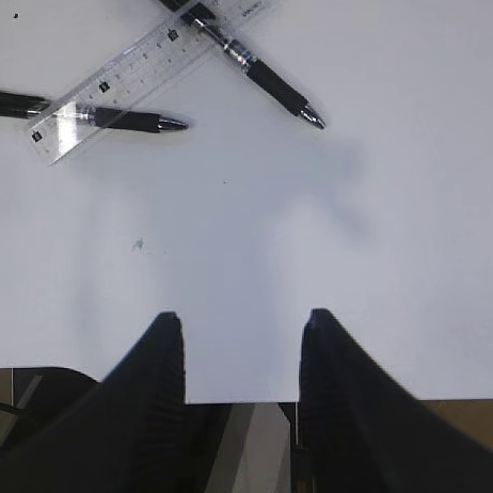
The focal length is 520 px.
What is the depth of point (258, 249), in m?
0.31
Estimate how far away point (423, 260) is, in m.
0.30
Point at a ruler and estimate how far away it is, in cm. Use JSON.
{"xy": [130, 77], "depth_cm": 30.4}
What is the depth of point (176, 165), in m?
0.31
